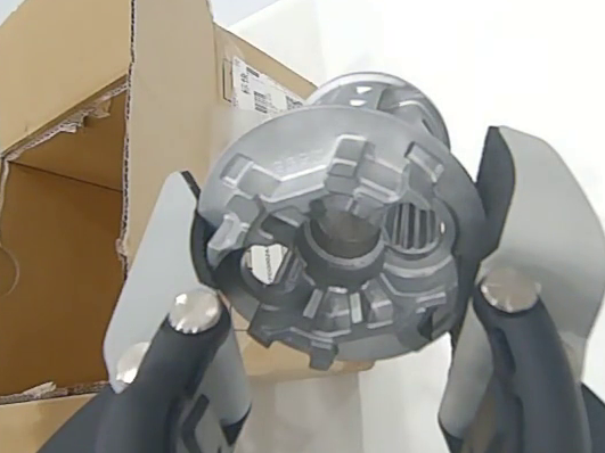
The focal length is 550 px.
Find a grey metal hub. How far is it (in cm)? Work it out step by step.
Position in the image: (356, 183)
Edges: (280, 115), (416, 349)
Size in the image = sqrt((416 - 280)**2 + (349 - 115)**2) = 271 px
Actual size ~ 5.4 cm
Distance from the camera = focal length * actual size / size in the image = 550 * 5.4 / 271 = 11.0 cm
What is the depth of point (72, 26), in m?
0.463
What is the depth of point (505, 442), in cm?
7.2
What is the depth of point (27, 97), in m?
0.497
